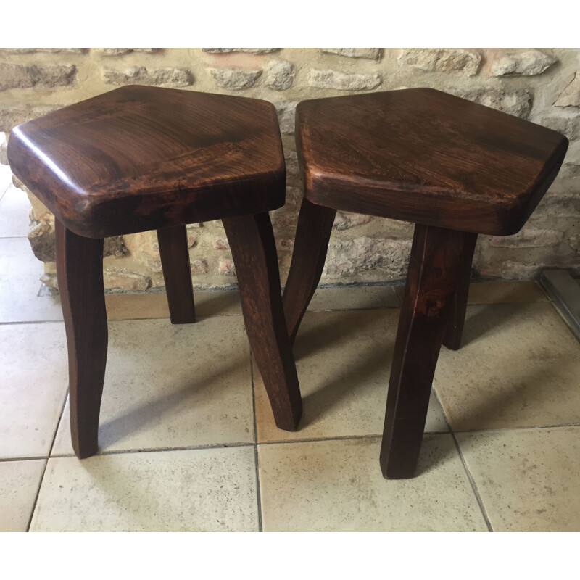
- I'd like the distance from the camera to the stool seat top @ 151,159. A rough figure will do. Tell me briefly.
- Around 1083 mm.
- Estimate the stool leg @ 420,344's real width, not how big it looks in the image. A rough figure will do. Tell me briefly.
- Just about 60 mm.
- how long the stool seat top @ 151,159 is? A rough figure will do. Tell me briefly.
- Roughly 337 mm.
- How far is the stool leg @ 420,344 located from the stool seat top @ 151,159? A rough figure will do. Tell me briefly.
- Estimated: 430 mm.
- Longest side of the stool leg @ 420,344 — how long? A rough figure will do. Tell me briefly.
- 343 mm.
